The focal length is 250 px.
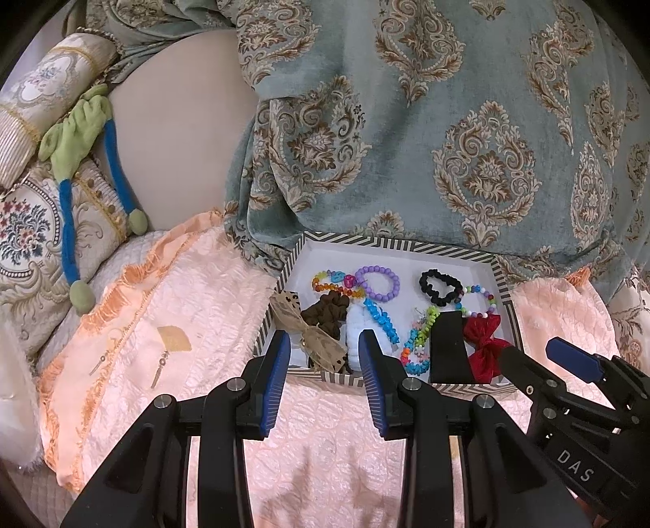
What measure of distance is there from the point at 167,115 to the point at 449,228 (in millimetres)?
637

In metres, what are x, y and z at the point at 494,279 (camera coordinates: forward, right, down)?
(0.335, 0.272, 0.012)

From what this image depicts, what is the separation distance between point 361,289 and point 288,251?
0.463ft

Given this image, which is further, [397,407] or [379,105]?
[379,105]

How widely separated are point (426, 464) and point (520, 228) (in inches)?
18.17

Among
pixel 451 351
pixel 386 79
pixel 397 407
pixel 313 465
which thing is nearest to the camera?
pixel 397 407

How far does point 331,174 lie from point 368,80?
174 millimetres

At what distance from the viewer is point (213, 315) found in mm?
333

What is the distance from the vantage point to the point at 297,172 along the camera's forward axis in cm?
37.7

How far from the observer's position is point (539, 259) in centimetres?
35.1

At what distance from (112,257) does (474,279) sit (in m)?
0.81

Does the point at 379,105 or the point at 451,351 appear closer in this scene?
the point at 451,351

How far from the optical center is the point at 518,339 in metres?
0.24

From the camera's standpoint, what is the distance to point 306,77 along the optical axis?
0.992ft

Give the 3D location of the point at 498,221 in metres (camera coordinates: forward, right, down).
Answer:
(0.356, 0.304, -0.090)

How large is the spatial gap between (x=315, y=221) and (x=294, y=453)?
33.7 cm

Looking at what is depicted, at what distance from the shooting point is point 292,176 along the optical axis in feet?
1.23

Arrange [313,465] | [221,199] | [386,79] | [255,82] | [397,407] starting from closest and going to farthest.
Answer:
[397,407] → [313,465] → [386,79] → [255,82] → [221,199]

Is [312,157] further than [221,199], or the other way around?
[221,199]

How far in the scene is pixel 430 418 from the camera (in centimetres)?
6.0

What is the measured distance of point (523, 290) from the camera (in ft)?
1.08

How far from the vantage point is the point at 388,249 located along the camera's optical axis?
39.1 cm

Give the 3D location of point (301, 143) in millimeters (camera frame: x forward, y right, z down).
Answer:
(375, -39, -214)
